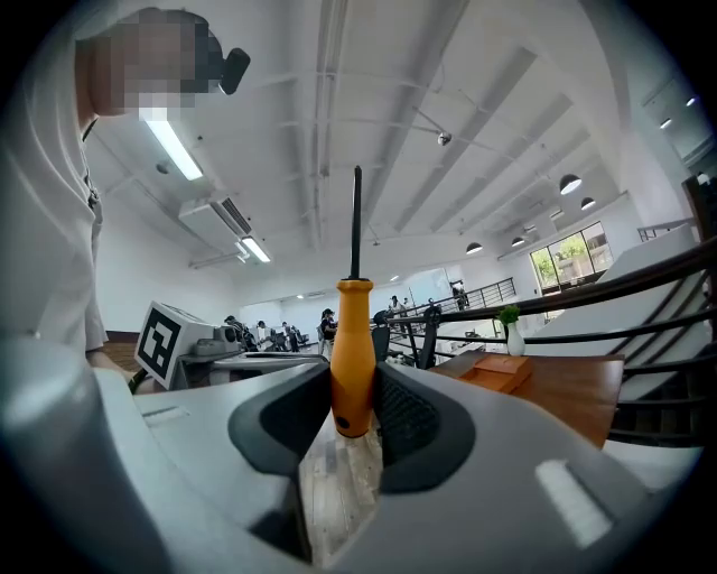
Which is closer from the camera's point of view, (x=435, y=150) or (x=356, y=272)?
(x=356, y=272)

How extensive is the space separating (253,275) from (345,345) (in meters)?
5.714

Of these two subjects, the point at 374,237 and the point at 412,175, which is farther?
the point at 374,237

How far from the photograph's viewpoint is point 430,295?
587.1cm

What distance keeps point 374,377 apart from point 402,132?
3207 millimetres

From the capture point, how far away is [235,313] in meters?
4.512

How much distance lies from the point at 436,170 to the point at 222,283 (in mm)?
6287

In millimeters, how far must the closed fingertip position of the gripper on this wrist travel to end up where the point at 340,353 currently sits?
12

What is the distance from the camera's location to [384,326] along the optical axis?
7.097ft

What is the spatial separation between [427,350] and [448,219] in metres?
5.126

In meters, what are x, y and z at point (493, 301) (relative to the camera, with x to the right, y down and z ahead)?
(5.561, 0.728, 5.618)

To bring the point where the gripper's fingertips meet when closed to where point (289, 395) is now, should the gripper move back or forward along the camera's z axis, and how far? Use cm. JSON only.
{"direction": "back", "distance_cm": 4.3}

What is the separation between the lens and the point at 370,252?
5367mm

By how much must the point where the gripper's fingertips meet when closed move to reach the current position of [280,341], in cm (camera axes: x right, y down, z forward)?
(-249.3, 195.4, 527.0)

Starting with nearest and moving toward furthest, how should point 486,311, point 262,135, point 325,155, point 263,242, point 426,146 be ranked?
point 486,311, point 262,135, point 325,155, point 426,146, point 263,242

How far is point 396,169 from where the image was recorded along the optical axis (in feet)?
9.560

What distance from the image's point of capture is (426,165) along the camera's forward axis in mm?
3077

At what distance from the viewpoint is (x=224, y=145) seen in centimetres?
153.8

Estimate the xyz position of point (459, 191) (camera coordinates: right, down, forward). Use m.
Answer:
(2.964, -2.560, 3.950)

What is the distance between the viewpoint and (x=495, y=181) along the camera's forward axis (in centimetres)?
328.9

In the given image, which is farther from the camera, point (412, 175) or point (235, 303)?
point (235, 303)

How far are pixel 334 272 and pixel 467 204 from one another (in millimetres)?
4615

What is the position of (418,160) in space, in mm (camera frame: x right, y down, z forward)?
(1324, -2495, 2913)

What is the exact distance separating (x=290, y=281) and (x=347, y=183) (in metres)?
3.320

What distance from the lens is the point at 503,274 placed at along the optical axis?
18.701 ft

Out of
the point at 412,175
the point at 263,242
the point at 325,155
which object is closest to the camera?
the point at 325,155

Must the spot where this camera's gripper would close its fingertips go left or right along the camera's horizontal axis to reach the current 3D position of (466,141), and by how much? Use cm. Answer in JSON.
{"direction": "right", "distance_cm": 165.2}
